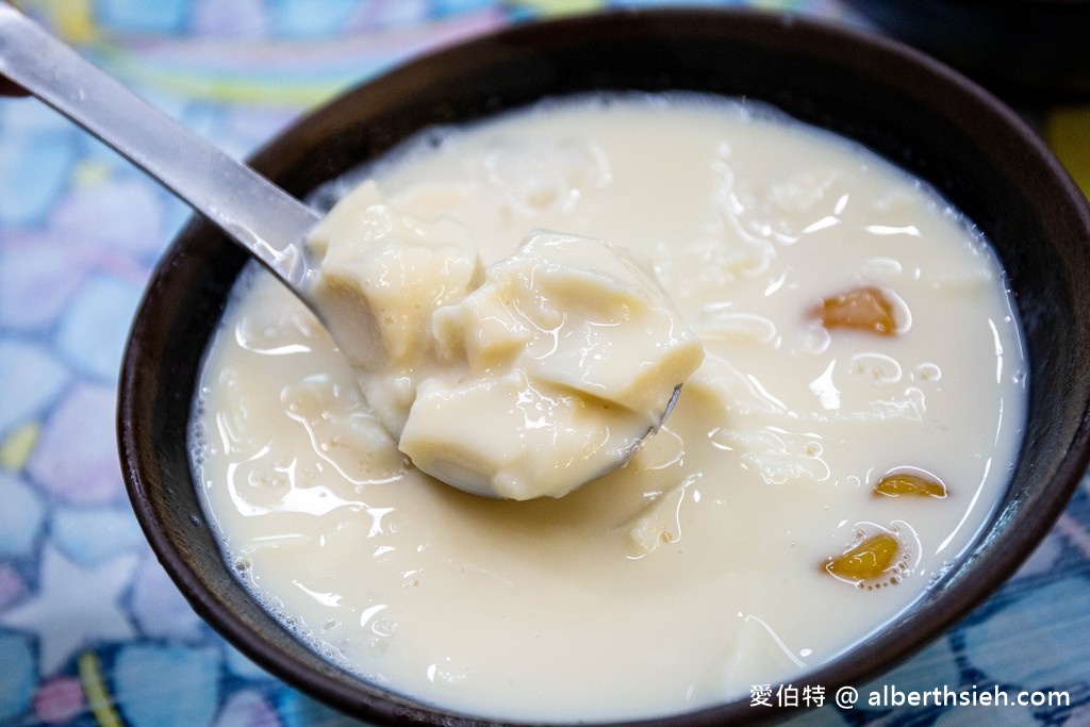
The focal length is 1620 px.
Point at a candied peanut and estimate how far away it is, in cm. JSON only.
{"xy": [865, 558], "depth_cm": 23.5}
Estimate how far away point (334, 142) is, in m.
0.298
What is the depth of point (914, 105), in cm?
28.2
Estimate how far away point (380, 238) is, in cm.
25.2
